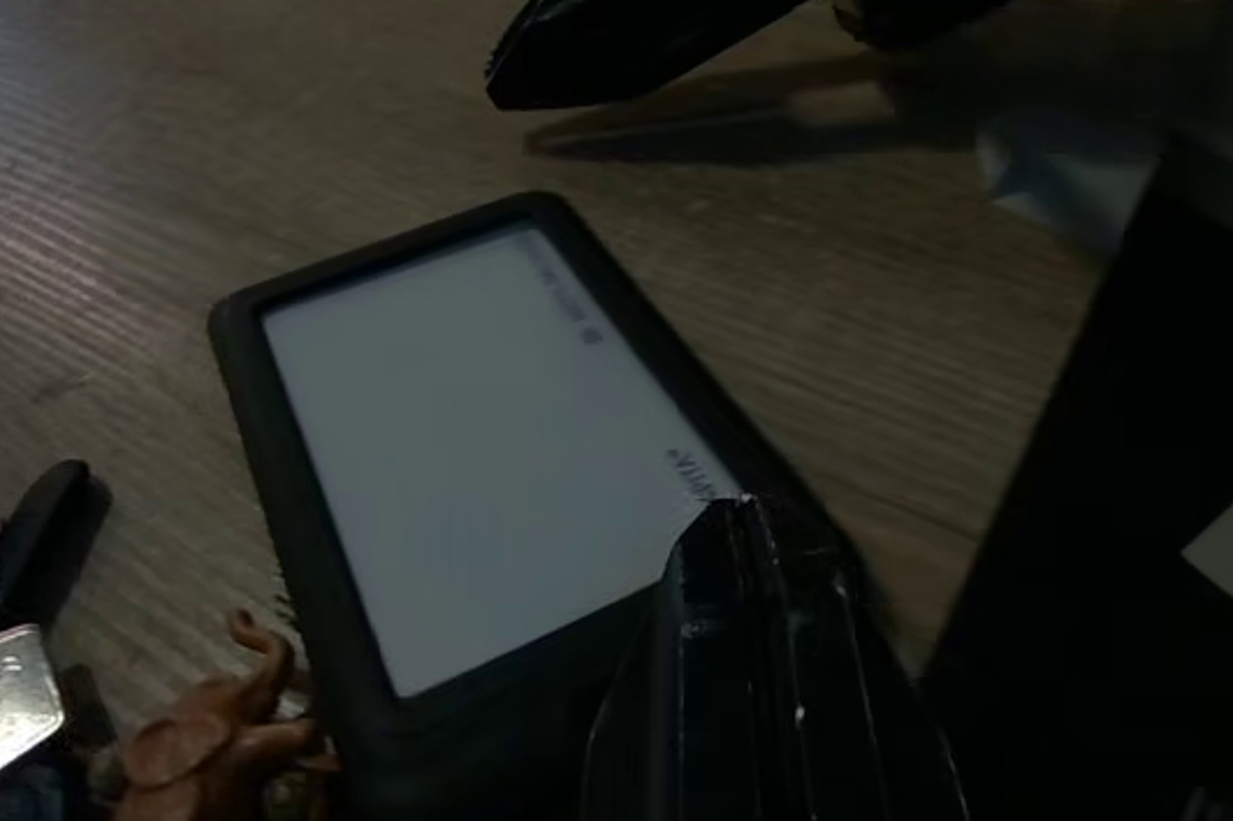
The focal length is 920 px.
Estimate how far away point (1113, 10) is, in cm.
21.8
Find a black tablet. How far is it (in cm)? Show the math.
Location: (487, 441)
Edge pixels: (291, 593), (754, 430)
Size in the image = √((754 - 291)² + (593 - 430)²) = 491 px
Physical size ≈ 7.0 cm
Distance = focal length × physical size / size in the image = 920 × 7.0 / 491 = 13.1 cm
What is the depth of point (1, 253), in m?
0.19
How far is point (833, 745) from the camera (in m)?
0.07
